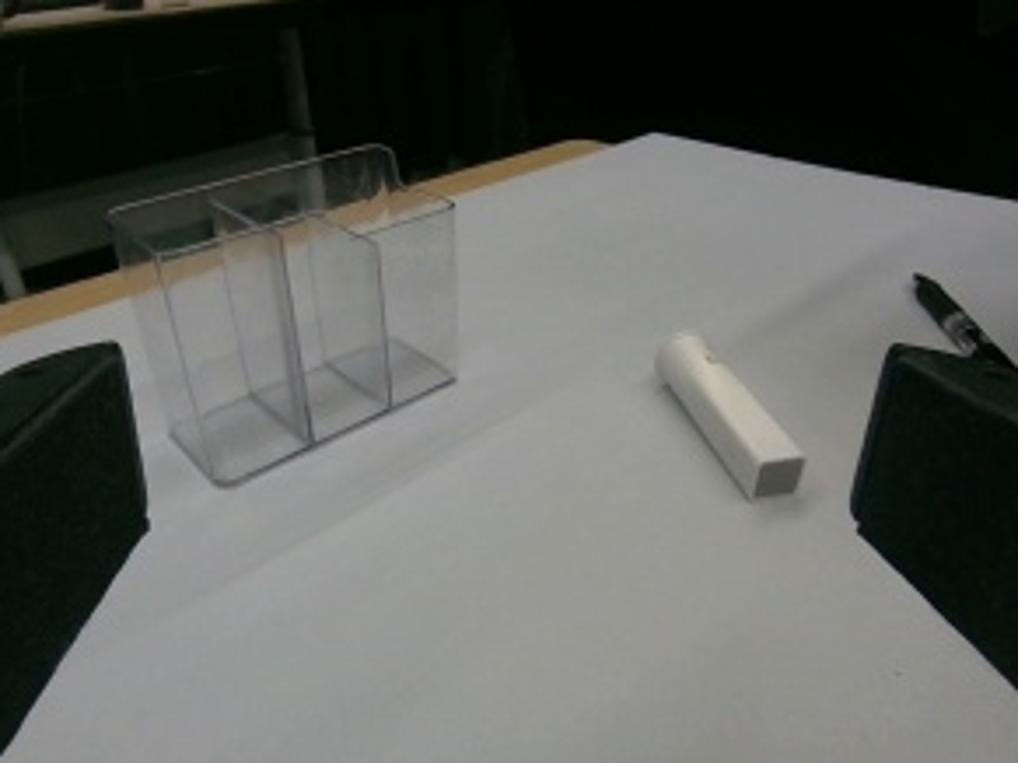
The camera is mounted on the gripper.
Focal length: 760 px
* **sensor-to-black pen distance (cm):** 38
* **depth to the short white tube (cm):** 30
